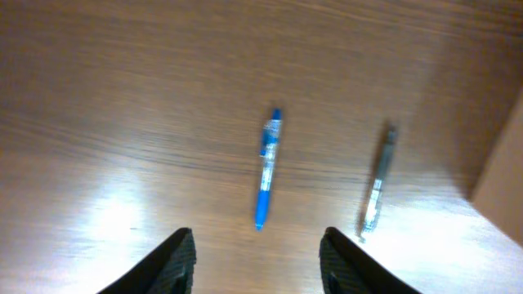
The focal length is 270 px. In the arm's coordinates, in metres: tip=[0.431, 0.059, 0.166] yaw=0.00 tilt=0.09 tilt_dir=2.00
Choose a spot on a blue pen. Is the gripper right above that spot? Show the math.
Blue pen: at (273, 126)
Spot straight below the gripper: (267, 115)
Gap right in the image ≈ 0.006 m
Gap up in the image ≈ -0.010 m
Image right, in the arm's axes = (cos(yaw), sin(yaw)) = (cos(0.00), sin(0.00)) = (1.000, 0.000)
Image up, in the arm's axes = (-sin(yaw), cos(yaw)) = (0.000, 1.000)
Move = gap right × image right + gap up × image up = 0.006 × (1.000, 0.000) + (-0.010) × (0.000, 1.000) = (0.006, -0.010) m
New position = tip + move = (0.431, 0.059) + (0.006, -0.010) = (0.437, 0.049) m
Length of the move = √(0.006² + (-0.010)²) = 0.012 m
Lined up (within 0.02 m)? 0.012 < 0.02, so yes
